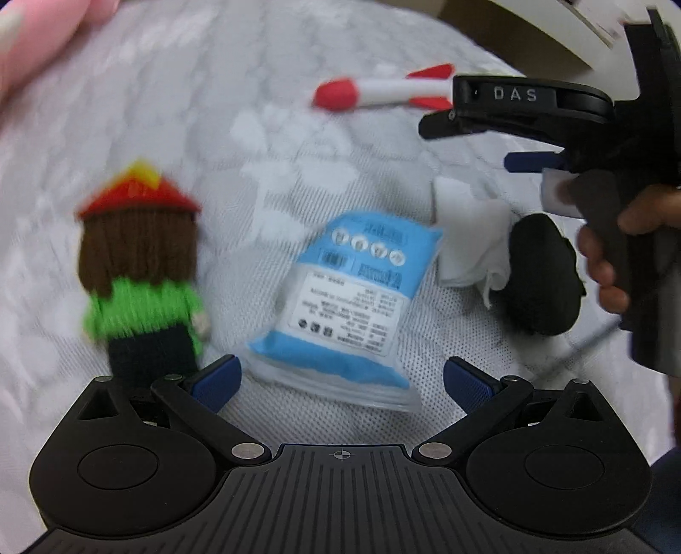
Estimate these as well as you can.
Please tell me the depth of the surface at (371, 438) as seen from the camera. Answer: 6.7 in
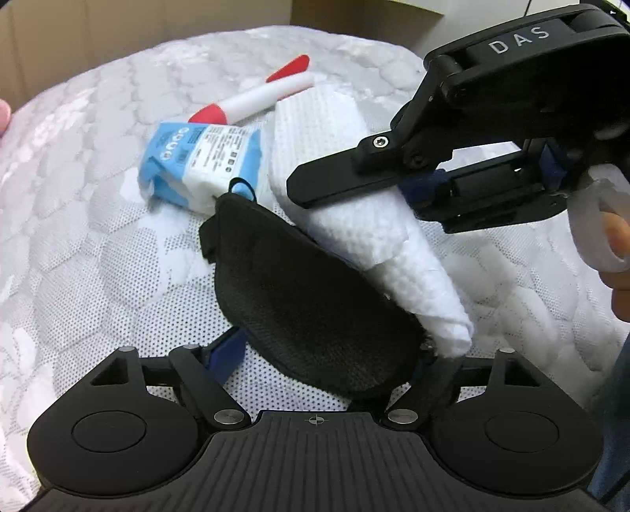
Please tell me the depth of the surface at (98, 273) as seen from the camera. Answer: 7.1 in
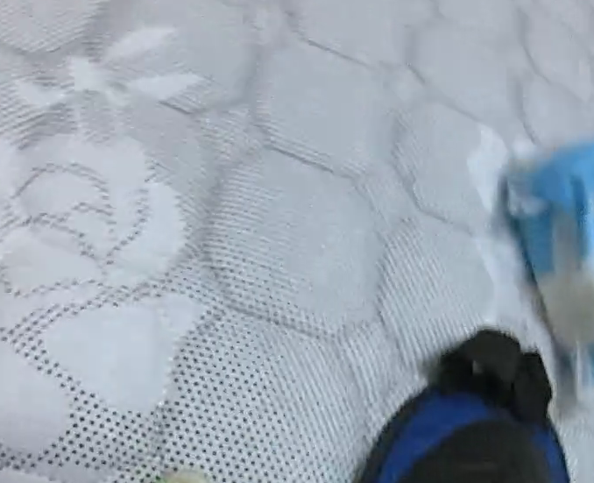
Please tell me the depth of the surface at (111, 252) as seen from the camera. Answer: 8.8 in
